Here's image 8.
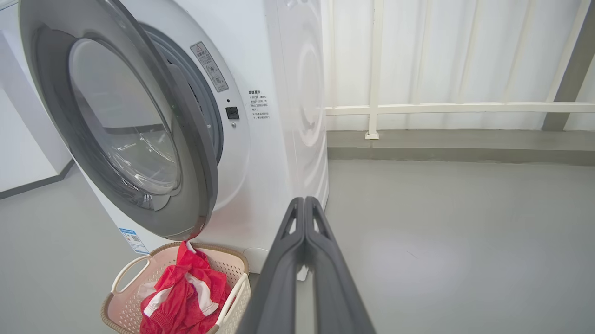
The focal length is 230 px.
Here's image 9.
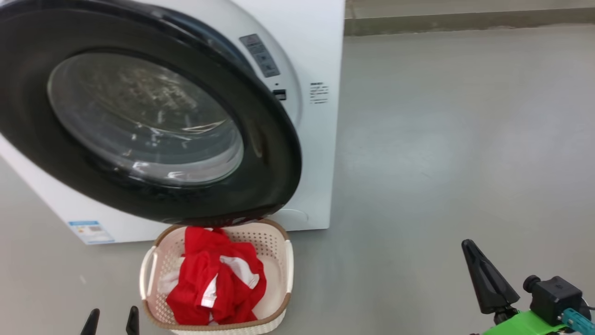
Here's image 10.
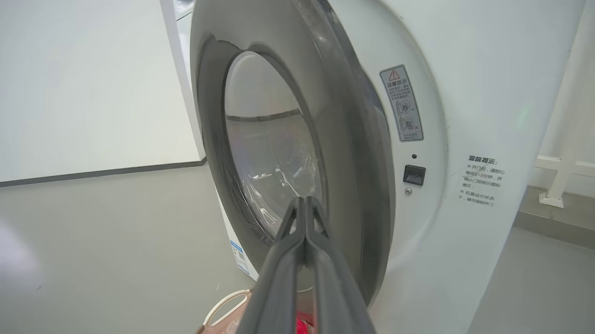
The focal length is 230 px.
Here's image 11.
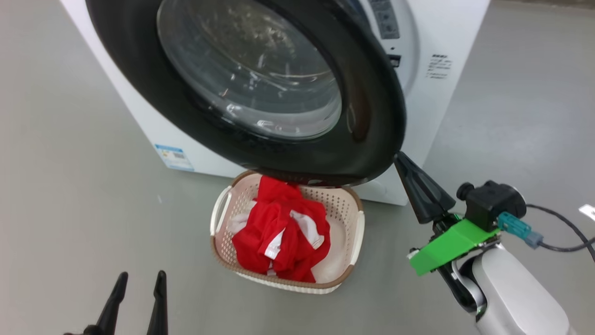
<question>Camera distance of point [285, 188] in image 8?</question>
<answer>Approx. 47.6 cm.</answer>
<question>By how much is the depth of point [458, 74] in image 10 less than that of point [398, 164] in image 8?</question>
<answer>101.9 cm.</answer>
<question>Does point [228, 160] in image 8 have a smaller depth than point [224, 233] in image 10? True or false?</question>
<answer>True.</answer>
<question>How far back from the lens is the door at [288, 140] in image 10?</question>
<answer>Approx. 42.5 cm.</answer>
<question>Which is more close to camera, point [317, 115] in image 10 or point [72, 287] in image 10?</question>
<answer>Point [317, 115] in image 10.</answer>
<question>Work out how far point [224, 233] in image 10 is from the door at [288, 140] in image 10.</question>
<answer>Approx. 76.7 cm.</answer>
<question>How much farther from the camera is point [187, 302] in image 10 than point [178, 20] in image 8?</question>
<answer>34.8 cm.</answer>
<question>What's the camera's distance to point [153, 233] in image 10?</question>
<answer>Approx. 110.2 cm.</answer>
